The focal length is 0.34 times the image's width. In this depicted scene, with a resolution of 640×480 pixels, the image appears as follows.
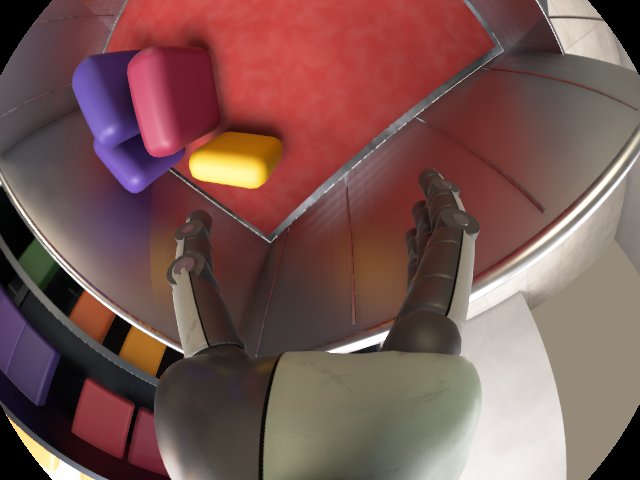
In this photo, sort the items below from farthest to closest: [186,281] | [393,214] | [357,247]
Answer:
[357,247] > [393,214] > [186,281]

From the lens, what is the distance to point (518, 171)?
149mm

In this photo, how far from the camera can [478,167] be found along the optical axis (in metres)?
0.200

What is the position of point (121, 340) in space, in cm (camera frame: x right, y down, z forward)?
(-152.9, 77.4, 103.8)

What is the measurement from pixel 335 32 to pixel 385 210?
387 mm

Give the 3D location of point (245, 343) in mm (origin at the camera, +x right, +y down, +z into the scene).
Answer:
(-160, 222, 410)

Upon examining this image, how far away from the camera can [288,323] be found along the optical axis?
0.332 m

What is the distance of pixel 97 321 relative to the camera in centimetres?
71.3

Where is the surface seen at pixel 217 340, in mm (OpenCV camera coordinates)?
(-34, 33, 60)

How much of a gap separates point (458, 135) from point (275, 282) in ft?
1.496

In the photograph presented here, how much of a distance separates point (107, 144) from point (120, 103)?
0.261 feet

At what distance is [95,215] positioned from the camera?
0.996 feet

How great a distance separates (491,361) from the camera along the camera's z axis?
1278 millimetres

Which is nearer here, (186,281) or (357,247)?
(186,281)

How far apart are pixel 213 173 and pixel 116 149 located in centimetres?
25.2

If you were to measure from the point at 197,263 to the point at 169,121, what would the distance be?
0.335m

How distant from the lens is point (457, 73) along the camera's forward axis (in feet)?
1.051

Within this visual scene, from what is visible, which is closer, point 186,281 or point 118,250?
point 186,281

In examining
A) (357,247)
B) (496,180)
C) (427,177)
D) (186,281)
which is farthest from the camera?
(357,247)

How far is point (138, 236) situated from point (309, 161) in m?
0.454

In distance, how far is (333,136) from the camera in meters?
0.460

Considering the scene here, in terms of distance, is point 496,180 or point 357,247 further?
point 357,247

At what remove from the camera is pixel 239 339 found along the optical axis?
6.8cm
